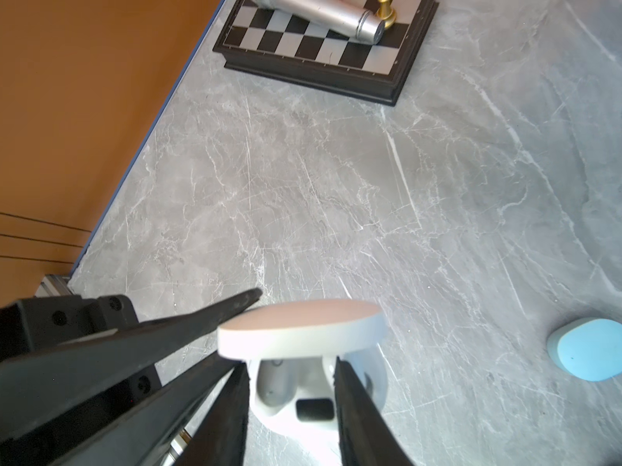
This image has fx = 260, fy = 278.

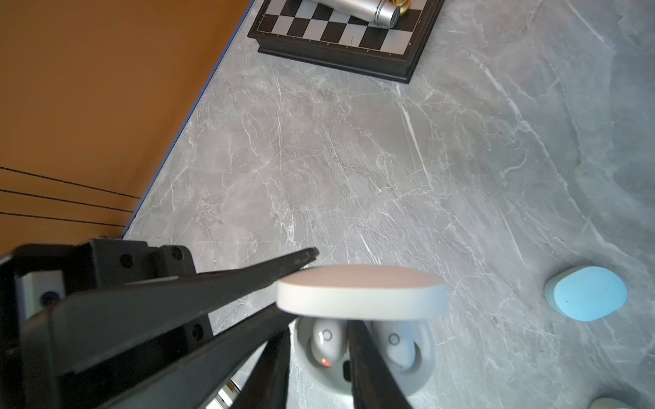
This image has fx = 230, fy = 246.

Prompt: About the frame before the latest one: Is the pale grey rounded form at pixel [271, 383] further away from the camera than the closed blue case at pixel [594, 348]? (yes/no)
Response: no

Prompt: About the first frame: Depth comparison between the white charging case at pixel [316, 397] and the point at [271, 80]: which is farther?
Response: the point at [271, 80]

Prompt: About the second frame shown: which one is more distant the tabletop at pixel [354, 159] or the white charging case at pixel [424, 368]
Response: the tabletop

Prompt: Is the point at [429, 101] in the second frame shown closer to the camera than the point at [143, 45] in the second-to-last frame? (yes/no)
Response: yes

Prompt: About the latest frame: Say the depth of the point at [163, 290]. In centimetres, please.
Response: about 7.2 centimetres

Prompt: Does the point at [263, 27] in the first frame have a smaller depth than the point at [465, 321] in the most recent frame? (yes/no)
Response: no

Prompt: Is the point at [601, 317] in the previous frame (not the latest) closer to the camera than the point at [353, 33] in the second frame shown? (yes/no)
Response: yes

